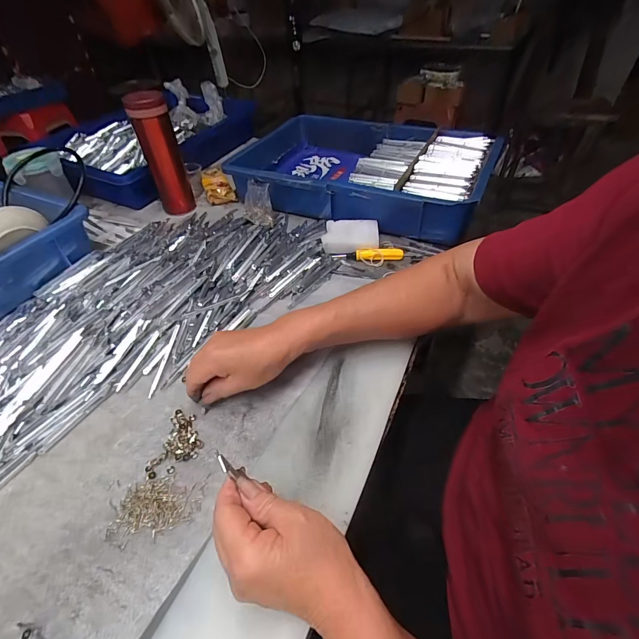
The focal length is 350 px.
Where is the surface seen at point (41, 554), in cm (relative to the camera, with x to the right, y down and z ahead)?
(-22.0, 18.6, 27.6)

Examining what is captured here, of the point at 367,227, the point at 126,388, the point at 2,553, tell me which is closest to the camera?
the point at 2,553

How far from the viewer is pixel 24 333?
40.3cm

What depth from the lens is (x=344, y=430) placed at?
1.082ft

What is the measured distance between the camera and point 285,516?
0.23 m

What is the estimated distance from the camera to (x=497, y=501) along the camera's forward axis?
263 mm

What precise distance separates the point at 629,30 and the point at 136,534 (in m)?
2.05

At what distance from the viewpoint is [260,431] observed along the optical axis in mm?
337

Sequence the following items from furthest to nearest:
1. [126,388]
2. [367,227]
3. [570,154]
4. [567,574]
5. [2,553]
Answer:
[570,154] → [367,227] → [126,388] → [2,553] → [567,574]

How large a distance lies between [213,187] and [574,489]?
64.9 cm

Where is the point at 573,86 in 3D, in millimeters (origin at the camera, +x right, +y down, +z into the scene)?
(1028, -944, 1413)

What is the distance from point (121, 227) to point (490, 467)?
2.115 feet

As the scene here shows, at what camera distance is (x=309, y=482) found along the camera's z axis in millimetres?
298

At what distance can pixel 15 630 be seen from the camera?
0.24 meters

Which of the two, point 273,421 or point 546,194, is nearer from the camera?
point 273,421

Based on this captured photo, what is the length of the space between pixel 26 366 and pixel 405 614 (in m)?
0.46

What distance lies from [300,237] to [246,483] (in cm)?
38.0

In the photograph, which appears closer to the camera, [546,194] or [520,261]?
[520,261]

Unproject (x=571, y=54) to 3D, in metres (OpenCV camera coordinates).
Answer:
(0.982, -1.034, 1.362)

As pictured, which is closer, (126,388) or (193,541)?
(193,541)

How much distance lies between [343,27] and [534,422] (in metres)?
1.83

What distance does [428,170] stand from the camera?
0.55 m

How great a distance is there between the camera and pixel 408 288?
1.122 feet
